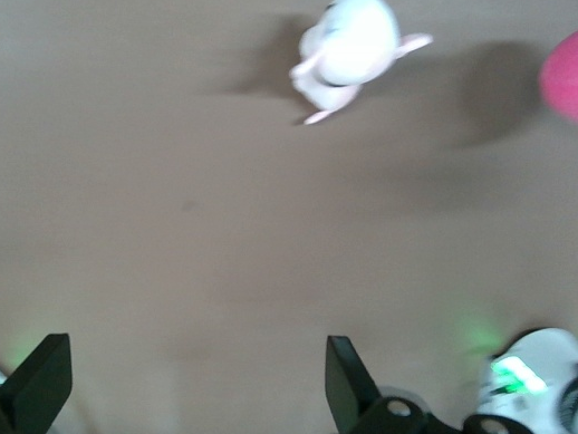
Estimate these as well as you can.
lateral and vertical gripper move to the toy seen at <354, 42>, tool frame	Right by 15.3 centimetres; up by 20.6 centimetres.
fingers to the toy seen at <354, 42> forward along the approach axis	33.5 centimetres.
